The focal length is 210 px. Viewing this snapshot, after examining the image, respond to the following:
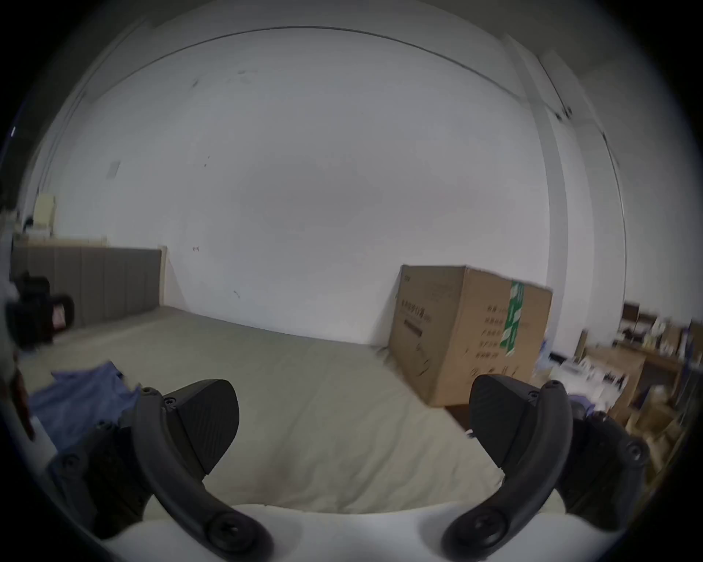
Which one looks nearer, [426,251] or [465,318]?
[465,318]

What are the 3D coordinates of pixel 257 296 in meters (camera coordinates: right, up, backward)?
(-0.532, -0.085, -1.103)

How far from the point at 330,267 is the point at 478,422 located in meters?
1.087

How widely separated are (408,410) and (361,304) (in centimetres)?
67.3

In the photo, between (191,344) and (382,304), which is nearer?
(191,344)

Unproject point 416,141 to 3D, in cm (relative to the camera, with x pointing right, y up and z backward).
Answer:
(42.6, 91.0, -110.9)

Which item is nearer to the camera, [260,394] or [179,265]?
[260,394]

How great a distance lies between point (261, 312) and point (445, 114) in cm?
185.7

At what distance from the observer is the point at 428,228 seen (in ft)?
3.823

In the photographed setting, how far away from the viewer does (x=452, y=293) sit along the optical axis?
61.6 cm

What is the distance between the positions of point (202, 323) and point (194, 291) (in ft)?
0.875

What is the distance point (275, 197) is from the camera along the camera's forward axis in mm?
1069

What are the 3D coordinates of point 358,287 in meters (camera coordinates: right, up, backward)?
(0.042, -0.035, -1.160)

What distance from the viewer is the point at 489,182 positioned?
3.840 ft

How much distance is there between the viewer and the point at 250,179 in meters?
1.043

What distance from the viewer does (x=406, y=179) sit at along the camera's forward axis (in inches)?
44.34

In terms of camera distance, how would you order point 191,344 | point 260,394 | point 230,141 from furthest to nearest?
1. point 230,141
2. point 191,344
3. point 260,394

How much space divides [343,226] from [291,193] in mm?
354

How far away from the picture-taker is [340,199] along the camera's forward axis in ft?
3.631

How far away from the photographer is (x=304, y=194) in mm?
1085

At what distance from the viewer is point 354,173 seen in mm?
1100

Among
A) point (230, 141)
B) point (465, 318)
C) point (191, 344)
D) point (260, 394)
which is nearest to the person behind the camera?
point (260, 394)

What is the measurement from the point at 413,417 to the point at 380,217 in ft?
3.232
